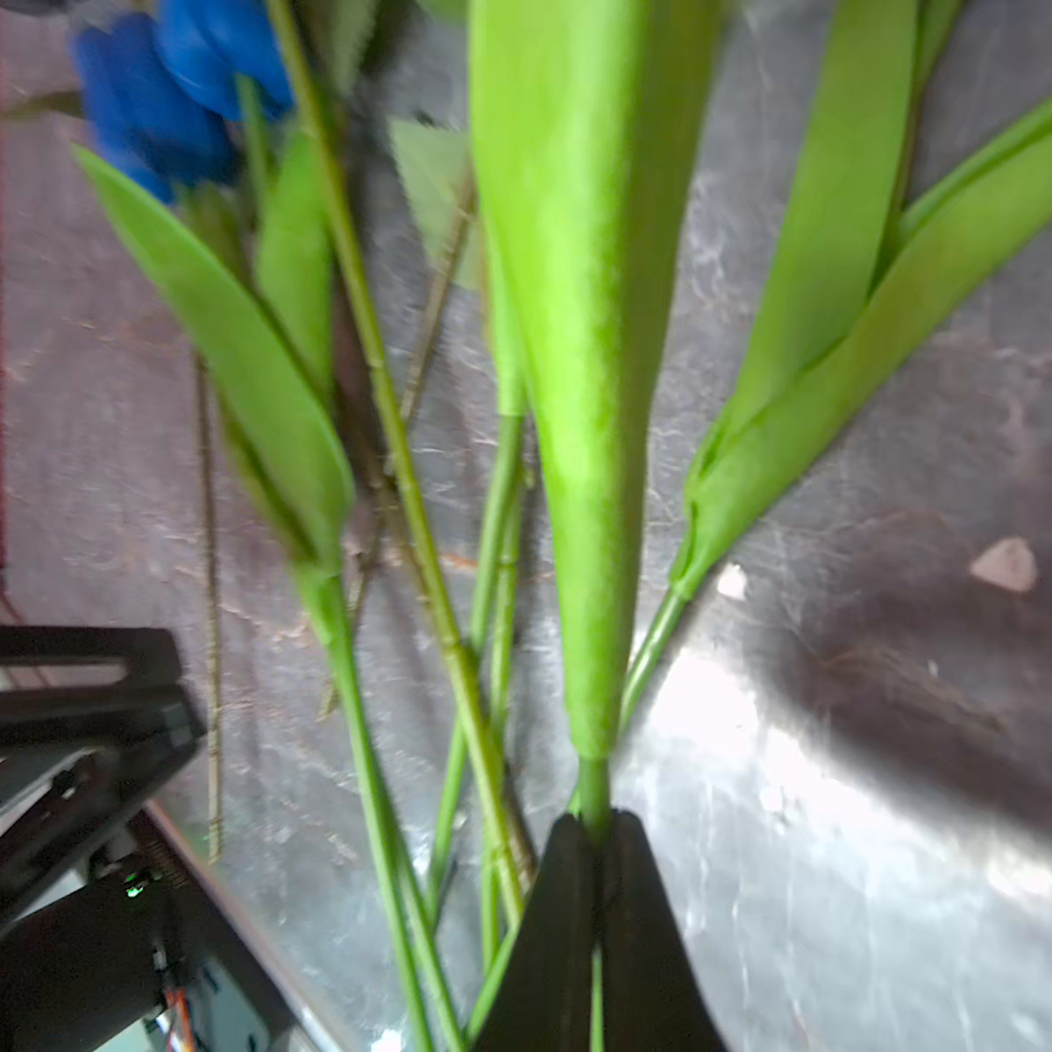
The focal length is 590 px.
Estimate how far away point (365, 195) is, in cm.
17.8
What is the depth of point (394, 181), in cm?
17.0
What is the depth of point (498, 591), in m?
0.15
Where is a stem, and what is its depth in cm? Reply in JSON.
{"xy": [464, 677], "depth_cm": 14.8}
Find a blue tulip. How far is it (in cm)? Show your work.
Position in the image: (212, 34)
Opposite edges: (163, 60), (280, 60)
Size in the image = 280 - 163 = 117 px
Actual size ≈ 3.0 cm
Depth = focal length * actual size / size in the image = 590 * 3.0 / 117 = 15.1 cm
